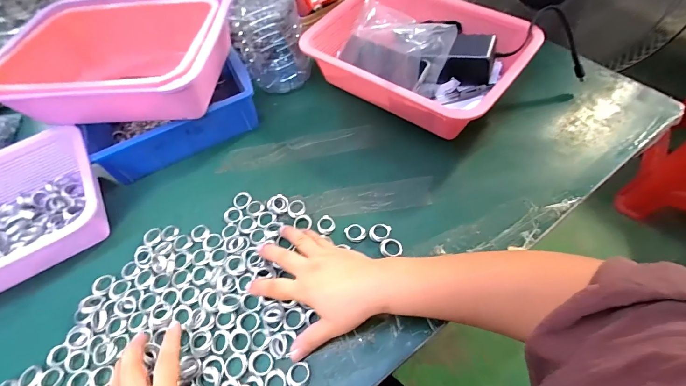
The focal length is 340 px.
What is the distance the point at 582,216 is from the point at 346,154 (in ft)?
3.259

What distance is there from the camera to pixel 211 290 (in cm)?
38.6

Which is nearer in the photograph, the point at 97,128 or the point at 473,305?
the point at 473,305

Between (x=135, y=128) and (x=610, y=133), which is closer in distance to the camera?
(x=610, y=133)

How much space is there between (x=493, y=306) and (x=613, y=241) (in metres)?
1.080

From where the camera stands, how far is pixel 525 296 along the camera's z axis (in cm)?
28.5

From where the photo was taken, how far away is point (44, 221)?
459mm

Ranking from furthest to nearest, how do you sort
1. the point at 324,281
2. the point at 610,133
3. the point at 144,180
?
the point at 144,180, the point at 610,133, the point at 324,281

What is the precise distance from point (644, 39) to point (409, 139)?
416 millimetres

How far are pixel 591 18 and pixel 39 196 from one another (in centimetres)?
95.3

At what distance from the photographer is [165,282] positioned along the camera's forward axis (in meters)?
0.404

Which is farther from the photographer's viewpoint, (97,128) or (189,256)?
(97,128)

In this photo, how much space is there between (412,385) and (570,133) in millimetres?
842

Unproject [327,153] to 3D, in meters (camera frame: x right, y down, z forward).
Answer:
(-0.022, -0.058, 0.494)

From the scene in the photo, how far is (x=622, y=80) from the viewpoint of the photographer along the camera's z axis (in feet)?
1.646

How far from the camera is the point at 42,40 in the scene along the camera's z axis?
18.08 inches

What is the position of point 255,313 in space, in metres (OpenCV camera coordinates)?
(-0.096, 0.133, 0.371)

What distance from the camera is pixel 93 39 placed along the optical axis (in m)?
0.497

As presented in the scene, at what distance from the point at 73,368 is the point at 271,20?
21.60 inches

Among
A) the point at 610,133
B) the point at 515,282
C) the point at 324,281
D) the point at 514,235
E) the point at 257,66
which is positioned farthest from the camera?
the point at 257,66

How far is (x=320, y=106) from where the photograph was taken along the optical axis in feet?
1.802

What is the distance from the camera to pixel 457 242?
0.401 meters

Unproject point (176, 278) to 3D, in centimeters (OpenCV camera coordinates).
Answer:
(-19.9, 10.2, 40.5)
